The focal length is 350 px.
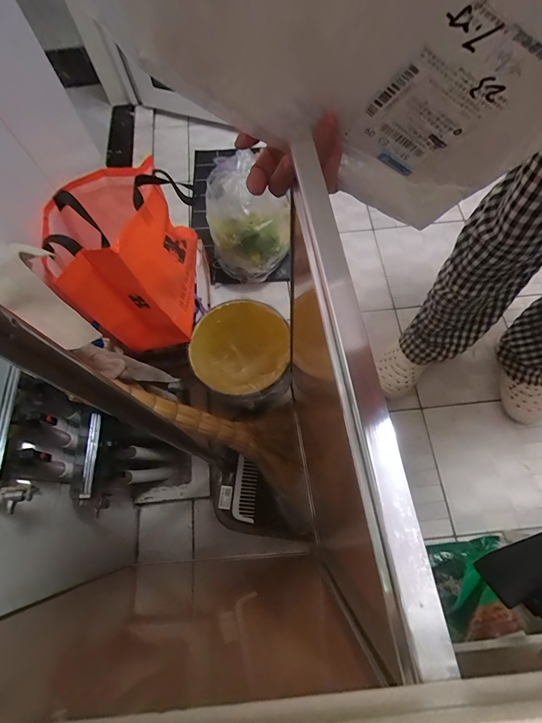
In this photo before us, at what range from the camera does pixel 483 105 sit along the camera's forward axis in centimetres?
23.6

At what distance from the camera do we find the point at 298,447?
0.777m

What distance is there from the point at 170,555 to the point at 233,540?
153 millimetres

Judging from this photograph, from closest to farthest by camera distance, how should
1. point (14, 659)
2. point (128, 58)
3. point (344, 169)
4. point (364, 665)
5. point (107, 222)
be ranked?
point (344, 169)
point (14, 659)
point (364, 665)
point (107, 222)
point (128, 58)

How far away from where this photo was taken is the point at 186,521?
0.832 metres

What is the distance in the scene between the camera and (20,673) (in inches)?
18.89

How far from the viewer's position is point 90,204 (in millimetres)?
669

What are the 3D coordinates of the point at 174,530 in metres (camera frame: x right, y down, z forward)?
(-0.230, 0.402, 0.829)

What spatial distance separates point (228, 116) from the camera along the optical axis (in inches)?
10.78

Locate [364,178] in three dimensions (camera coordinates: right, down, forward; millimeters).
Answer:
(86, -169, 322)

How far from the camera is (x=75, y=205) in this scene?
639 millimetres

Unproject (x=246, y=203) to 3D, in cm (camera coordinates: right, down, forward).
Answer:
(-6.0, -38.1, 84.2)

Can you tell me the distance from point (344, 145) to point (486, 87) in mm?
106

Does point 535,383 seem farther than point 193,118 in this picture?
No

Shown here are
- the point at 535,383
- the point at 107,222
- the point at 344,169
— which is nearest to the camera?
the point at 344,169

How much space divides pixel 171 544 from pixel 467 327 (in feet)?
2.813

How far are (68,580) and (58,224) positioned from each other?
0.635 m

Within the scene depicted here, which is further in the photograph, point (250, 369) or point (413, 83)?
point (250, 369)

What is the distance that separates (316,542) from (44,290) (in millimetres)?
686

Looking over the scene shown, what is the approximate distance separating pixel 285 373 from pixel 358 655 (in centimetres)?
51.9

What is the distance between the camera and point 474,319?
78.3 centimetres

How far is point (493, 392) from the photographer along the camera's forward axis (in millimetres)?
951

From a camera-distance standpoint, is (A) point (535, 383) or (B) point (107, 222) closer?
(B) point (107, 222)
